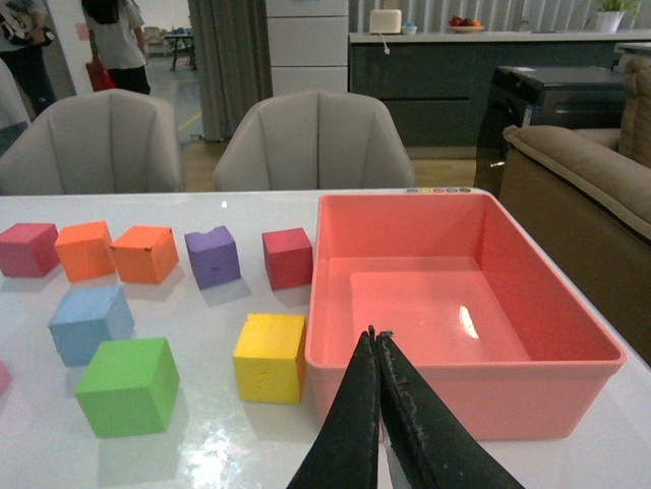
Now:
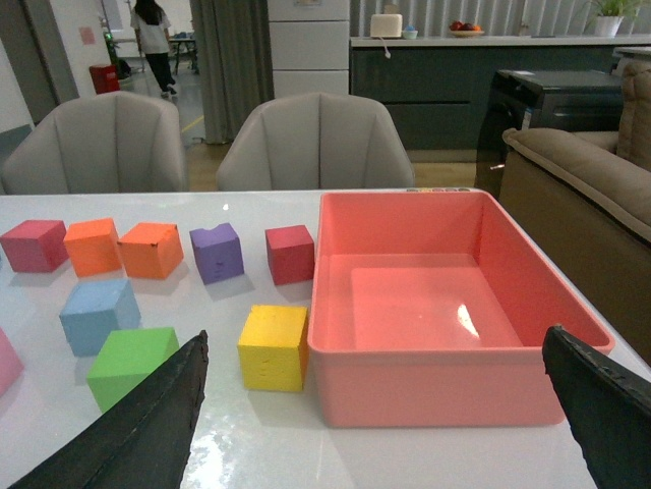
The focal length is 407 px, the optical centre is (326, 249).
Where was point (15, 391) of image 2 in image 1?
[3, 404]
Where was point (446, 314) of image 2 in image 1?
[448, 320]
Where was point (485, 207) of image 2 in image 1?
[488, 209]
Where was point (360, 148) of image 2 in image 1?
[359, 147]
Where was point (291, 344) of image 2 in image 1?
[288, 356]
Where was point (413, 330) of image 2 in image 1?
[414, 337]
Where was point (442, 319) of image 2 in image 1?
[445, 326]
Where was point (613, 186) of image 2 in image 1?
[616, 185]
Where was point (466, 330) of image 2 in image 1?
[469, 338]
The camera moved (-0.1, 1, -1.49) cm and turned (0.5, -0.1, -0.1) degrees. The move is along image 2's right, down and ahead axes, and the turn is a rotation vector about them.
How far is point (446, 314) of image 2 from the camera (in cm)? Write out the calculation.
Match in image 1: (448, 320)
Lens distortion: small
Without the rotation = (448, 320) rotated by (-0.5, 0.1, 0.1) degrees = (449, 324)
Parallax in y = 324 - 314 = 10 px
Pixels from centre = 324 - 249 = 75 px
Depth = (focal length * move down - pixels from centre * move ahead) / parallax = (407 * 1 - 75 * (-1.49)) / 10 = (407 - (-111.75)) / 10 = 518.75 / 10 = 51.9 cm
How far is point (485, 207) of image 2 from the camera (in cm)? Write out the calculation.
Match in image 1: (488, 209)
Lens distortion: small
Without the rotation = (488, 209) rotated by (-0.5, 0.1, 0.1) degrees = (489, 213)
Parallax in y = 213 - 207 = 6 px, too small to triangulate
Depth: about 58.7 cm
